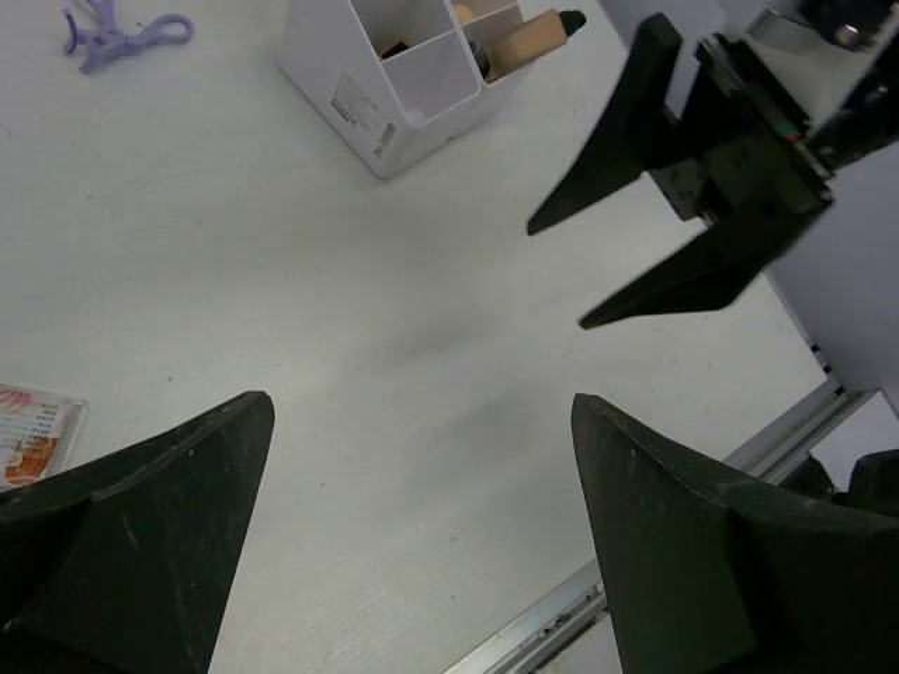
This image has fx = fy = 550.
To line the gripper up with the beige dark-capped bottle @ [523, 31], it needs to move 8 centimeters to the right.
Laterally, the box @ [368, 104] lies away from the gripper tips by 5 centimeters to the left.
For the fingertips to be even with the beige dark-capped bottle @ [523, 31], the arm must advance 43 centimeters.
